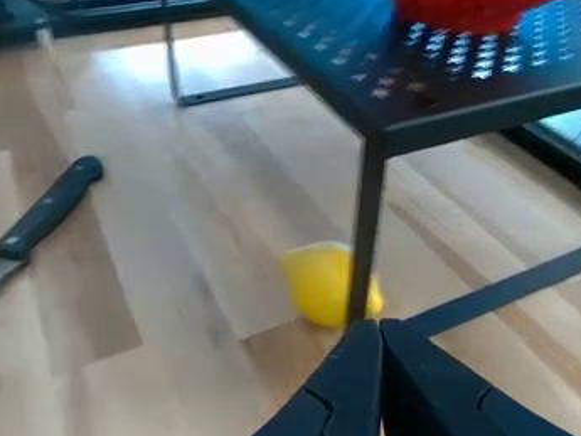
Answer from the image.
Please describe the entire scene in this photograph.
A yellow lemon rests on a light wooden surface, partly hidden behind the leg of a dark metal rack with a red object on top. A knife with a dark handle lies on the left, and the dark tips of a gripper are visible at the bottom.

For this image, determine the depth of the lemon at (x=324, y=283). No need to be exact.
roughly 274 mm

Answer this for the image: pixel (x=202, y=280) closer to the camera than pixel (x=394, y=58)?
no

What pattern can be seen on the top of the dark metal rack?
The top of the rack has a pattern of small perforated cutouts.

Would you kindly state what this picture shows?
The picture shows a dark metal rack standing on a wooden surface, with a lemon beneath it and a knife nearby.

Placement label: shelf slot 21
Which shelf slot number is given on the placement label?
The placement label gives shelf slot 21.

